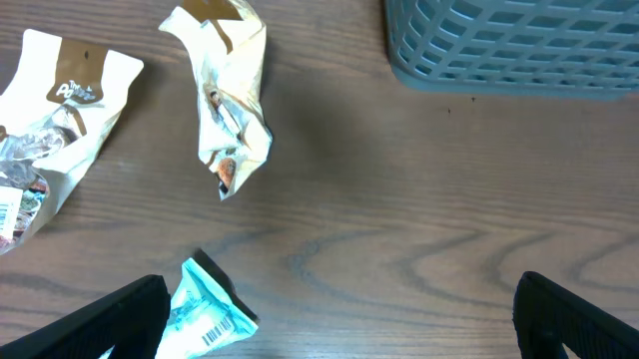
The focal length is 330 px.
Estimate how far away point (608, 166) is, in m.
0.39
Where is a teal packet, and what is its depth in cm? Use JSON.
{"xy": [214, 320], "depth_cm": 27.1}
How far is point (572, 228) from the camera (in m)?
0.36
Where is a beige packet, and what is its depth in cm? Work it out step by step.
Location: (63, 100)
Edge pixels: (8, 249), (86, 43)
Apparent span = √((86 − 8)² + (249 − 43)²) = 220 px
Actual span ≈ 20.2 cm
Depth = focal length × actual span ÷ apparent span = 330 × 20.2 ÷ 220 = 30.3 cm
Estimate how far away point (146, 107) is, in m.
0.34
